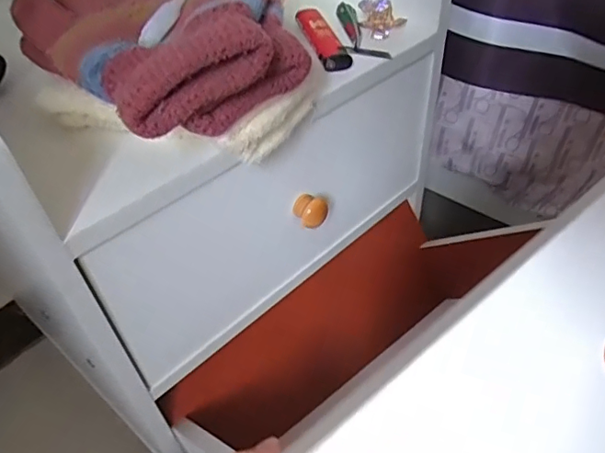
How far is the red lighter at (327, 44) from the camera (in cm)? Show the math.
Edge pixels: (303, 9), (343, 71)
Actual span ≈ 5.1 cm
Span in pixels = √((343 − 303)² + (71 − 9)²) = 74 px
Focal length ≈ 520 px
Distance from the camera = focal length × actual span / span in pixels = 520 × 5.1 / 74 = 35.8 cm
